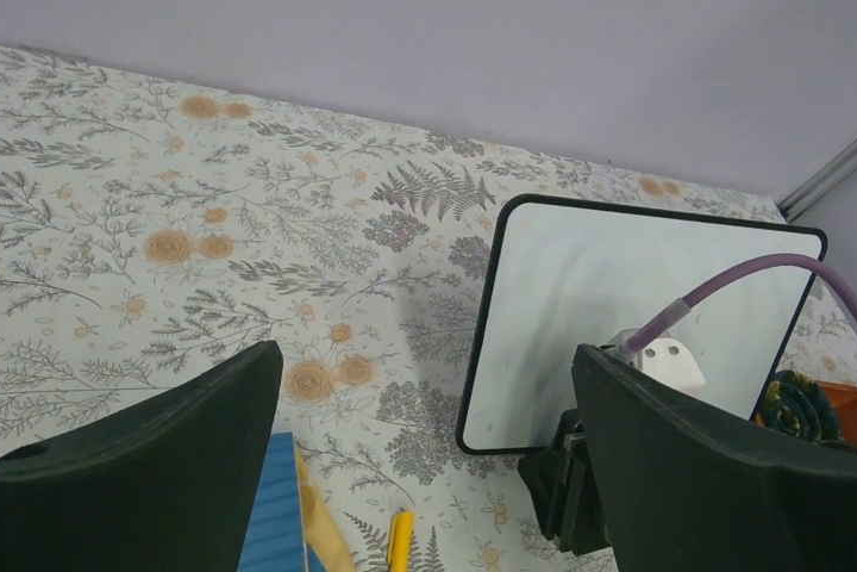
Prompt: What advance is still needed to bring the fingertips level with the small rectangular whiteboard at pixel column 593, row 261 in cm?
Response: 17.1 centimeters.

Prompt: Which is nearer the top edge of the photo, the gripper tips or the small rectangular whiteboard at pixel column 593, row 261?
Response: The small rectangular whiteboard at pixel column 593, row 261.

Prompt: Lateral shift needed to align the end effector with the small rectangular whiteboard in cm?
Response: 11.4 centimeters to the right.

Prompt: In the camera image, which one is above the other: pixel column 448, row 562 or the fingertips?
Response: The fingertips.

